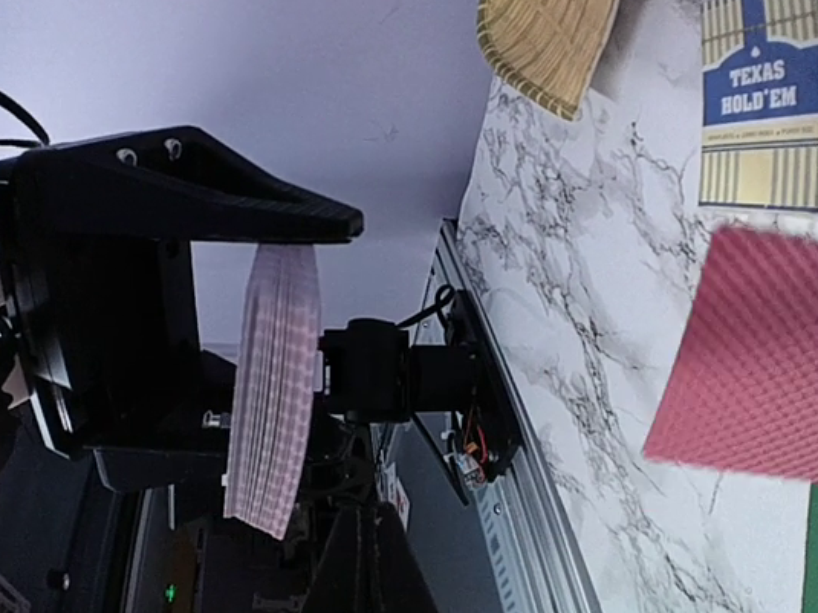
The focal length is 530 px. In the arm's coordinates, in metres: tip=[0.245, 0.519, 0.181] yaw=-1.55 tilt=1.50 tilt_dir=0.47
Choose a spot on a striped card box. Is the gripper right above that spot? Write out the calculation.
Striped card box: at (777, 84)
Going straight down, the gripper lands at: (367, 527)
Error right in the image ≈ 0.056 m
Error up in the image ≈ 0.119 m
Image right, in the arm's axes = (cos(yaw), sin(yaw)) = (cos(-1.55), sin(-1.55)) = (0.021, -1.000)
Image up, in the arm's axes = (-sin(yaw), cos(yaw)) = (1.000, 0.021)
Move = error right * image right + error up * image up = 0.056 * (0.021, -1.000) + 0.119 * (1.000, 0.021) = (0.120, -0.054) m
Target = tip + move = (0.245, 0.519) + (0.120, -0.054) = (0.365, 0.465) m
Length of the move = sqrt(0.120^2 + (-0.054)^2) = 0.132 m
Lined up (within 0.02 m)? 0.132 >= 0.02, so no
